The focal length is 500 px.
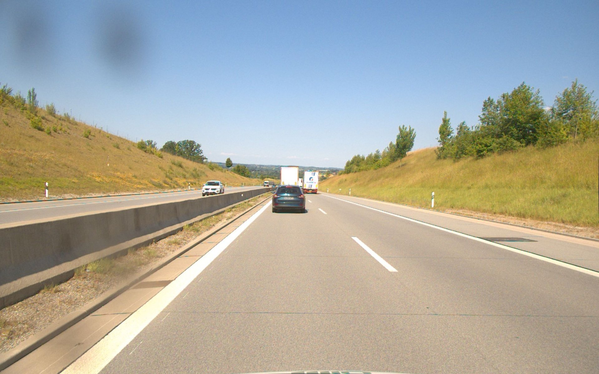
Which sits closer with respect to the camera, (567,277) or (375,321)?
(375,321)

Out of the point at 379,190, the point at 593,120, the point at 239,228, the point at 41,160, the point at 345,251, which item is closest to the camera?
the point at 345,251

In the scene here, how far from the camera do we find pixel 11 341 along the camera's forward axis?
4754 mm

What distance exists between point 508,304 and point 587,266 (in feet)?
14.1

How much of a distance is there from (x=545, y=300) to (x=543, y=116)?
3859 cm

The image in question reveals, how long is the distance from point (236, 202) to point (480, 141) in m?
29.4

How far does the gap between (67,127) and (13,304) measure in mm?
79612

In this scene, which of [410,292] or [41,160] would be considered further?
[41,160]

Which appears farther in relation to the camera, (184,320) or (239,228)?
(239,228)

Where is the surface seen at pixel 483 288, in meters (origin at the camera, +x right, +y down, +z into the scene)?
(2.72, 1.51, 7.65)

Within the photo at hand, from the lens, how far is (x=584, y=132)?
33.3 meters

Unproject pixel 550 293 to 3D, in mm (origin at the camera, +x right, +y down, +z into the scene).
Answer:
(3624, 1537, 7415)

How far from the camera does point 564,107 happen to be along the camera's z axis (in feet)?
130

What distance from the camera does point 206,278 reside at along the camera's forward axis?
8.09 meters

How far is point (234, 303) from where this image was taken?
653 cm

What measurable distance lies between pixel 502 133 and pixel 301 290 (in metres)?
47.1

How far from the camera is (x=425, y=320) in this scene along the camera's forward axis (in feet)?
19.0

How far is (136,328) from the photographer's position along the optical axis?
5.31 m

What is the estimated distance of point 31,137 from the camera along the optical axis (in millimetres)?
54993

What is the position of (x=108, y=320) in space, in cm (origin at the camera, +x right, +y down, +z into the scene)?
(-224, 148, 575)

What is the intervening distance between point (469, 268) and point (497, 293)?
210 centimetres

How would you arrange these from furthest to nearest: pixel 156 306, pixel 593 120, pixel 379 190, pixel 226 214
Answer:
pixel 379 190 → pixel 593 120 → pixel 226 214 → pixel 156 306

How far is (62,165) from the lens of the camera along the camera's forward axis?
50220mm
